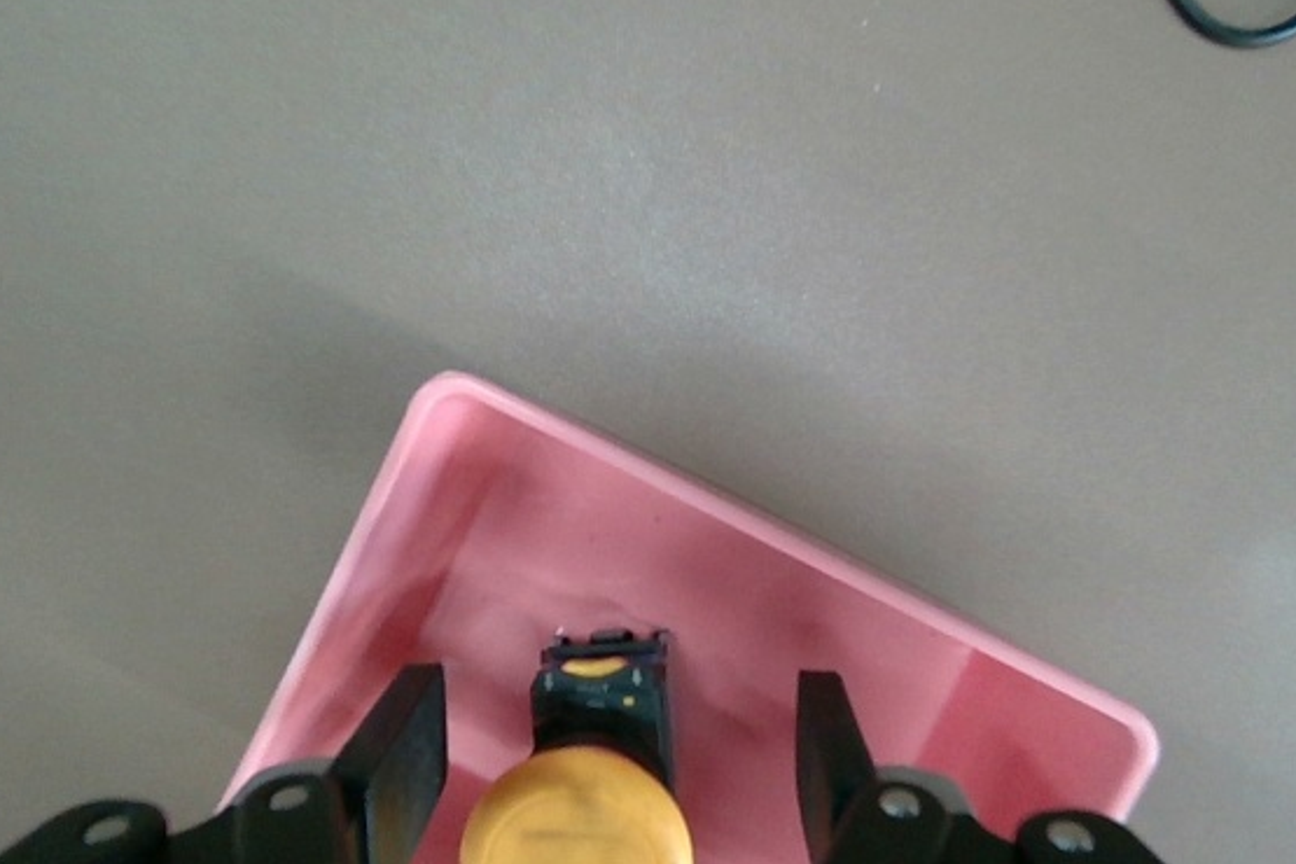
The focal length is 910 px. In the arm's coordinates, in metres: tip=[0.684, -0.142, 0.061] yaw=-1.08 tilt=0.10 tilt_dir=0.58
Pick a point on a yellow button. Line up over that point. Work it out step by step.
Yellow button: at (575, 851)
Going straight down, the gripper lands at: (633, 671)
Gap right in the picture ≈ -0.007 m
Gap up in the picture ≈ -0.015 m
Picture right, in the arm's axes = (cos(yaw), sin(yaw)) = (cos(-1.08), sin(-1.08)) = (0.471, -0.882)
Picture up, in the arm's axes = (-sin(yaw), cos(yaw)) = (0.882, 0.471)
Move = gap right × picture right + gap up × picture up = -0.007 × (0.471, -0.882) + (-0.015) × (0.882, 0.471) = (-0.017, -0.001) m
Goal = tip + move = (0.684, -0.142) + (-0.017, -0.001) = (0.667, -0.143) m
Length of the move = √((-0.017)² + (-0.001)²) = 0.017 m
Lined up to begin with (within 0.02 m)? 0.017 < 0.02, so yes
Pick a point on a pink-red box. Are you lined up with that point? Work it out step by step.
Pink-red box: at (750, 526)
Going straight down, the gripper lands at: (633, 671)
Gap right in the picture ≈ 0.025 m
Gap up in the picture ≈ 0.031 m
Picture right, in the arm's axes = (cos(yaw), sin(yaw)) = (cos(-1.08), sin(-1.08)) = (0.471, -0.882)
Picture up, in the arm's axes = (-sin(yaw), cos(yaw)) = (0.882, 0.471)
Move = gap right × picture right + gap up × picture up = 0.025 × (0.471, -0.882) + 0.031 × (0.882, 0.471) = (0.039, -0.007) m
Goal = tip + move = (0.684, -0.142) + (0.039, -0.007) = (0.723, -0.149) m
Length of the move = √(0.039² + (-0.007)²) = 0.040 m
Lined up (within 0.02 m)? 0.040 ≥ 0.02, so no
